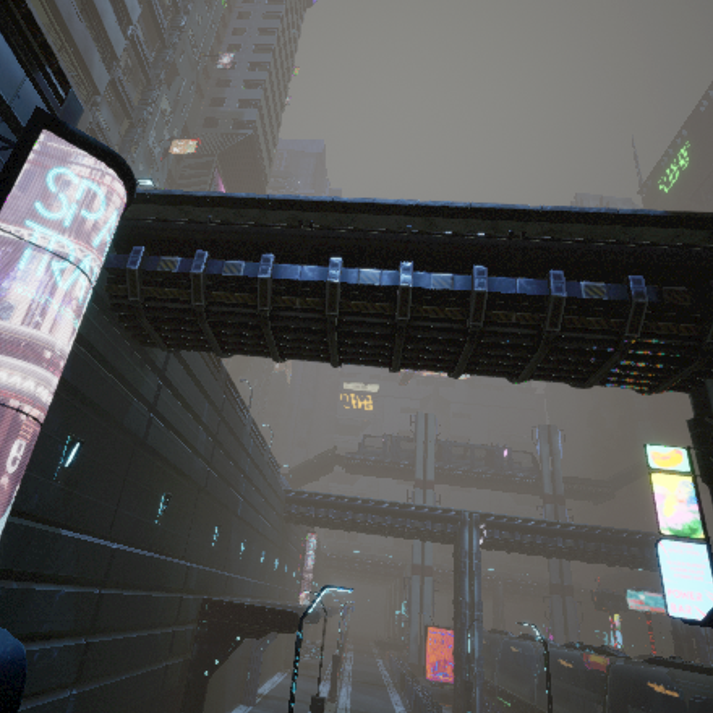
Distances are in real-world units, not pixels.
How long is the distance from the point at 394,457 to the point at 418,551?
1068 cm

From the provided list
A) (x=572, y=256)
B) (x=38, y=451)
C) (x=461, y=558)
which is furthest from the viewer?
(x=461, y=558)

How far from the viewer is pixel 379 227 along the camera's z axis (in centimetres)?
1036

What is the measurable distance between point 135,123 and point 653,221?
104 feet

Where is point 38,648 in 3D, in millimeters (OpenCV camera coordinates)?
(-5751, 5249, 9084)

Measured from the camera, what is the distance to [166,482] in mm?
15002

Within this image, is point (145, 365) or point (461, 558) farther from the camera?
point (461, 558)

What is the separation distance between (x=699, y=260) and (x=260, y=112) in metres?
51.6

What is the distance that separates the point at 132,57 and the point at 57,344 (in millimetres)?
33815

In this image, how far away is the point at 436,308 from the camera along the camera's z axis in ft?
32.2

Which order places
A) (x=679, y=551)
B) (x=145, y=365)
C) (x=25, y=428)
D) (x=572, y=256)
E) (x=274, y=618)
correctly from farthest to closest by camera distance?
(x=274, y=618) > (x=145, y=365) > (x=679, y=551) > (x=572, y=256) > (x=25, y=428)

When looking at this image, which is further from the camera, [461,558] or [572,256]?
[461,558]

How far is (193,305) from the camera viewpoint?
10033 mm

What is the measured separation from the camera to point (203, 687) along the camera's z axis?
18.1 meters

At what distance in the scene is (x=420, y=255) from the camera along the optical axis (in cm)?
992

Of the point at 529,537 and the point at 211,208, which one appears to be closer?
the point at 211,208

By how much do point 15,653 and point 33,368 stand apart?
661 centimetres

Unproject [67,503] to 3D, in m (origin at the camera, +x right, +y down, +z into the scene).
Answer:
(-5.75, 2.89, 9.91)

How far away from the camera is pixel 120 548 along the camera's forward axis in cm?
1200

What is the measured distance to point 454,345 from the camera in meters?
10.5

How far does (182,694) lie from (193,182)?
41.1m

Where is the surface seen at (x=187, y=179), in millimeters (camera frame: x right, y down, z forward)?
(-16093, -16826, 46794)

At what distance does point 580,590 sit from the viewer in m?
81.4
